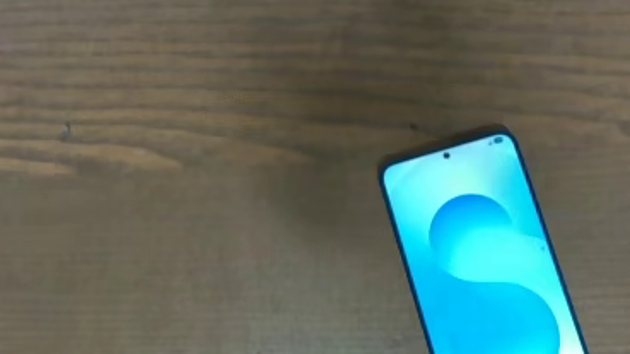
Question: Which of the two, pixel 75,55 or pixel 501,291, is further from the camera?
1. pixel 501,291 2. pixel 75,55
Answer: 2.

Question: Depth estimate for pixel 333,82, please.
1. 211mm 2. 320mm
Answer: 2.

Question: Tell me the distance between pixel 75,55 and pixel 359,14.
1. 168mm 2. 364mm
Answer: 1.

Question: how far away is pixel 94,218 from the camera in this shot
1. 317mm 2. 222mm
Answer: 1.

